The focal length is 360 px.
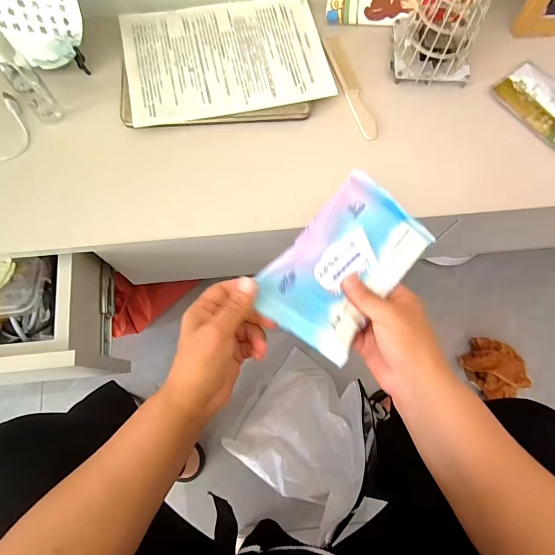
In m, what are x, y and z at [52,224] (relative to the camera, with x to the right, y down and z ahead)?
(-0.337, -0.078, 0.537)

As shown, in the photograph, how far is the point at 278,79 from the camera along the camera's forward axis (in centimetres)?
48.7

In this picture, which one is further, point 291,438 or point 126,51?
point 291,438

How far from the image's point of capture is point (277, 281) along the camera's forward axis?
33.9 cm

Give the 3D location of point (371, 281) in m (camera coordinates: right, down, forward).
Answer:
(0.091, 0.005, 0.352)

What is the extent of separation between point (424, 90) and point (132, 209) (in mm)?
470

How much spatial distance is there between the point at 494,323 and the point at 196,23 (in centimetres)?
83.9

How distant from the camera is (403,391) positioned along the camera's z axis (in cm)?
30.9

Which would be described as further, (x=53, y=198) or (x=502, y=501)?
(x=53, y=198)

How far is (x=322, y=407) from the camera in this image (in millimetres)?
619

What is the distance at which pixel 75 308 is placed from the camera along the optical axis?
1.504ft

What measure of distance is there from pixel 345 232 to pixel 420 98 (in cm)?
30.7

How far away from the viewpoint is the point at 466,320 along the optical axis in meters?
0.851

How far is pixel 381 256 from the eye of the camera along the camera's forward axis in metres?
0.355

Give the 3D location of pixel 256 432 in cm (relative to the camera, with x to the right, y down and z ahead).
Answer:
(-4.1, 30.4, 68.9)

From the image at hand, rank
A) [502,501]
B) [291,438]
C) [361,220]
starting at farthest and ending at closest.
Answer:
[291,438] → [361,220] → [502,501]

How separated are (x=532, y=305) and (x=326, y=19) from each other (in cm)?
73.7

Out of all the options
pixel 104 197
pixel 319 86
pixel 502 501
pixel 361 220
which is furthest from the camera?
pixel 104 197

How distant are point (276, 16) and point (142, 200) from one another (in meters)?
0.331

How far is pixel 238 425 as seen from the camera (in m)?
0.762

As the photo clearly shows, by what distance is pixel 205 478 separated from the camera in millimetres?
727

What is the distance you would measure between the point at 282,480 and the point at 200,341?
0.419m

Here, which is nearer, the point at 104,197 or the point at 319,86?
the point at 319,86
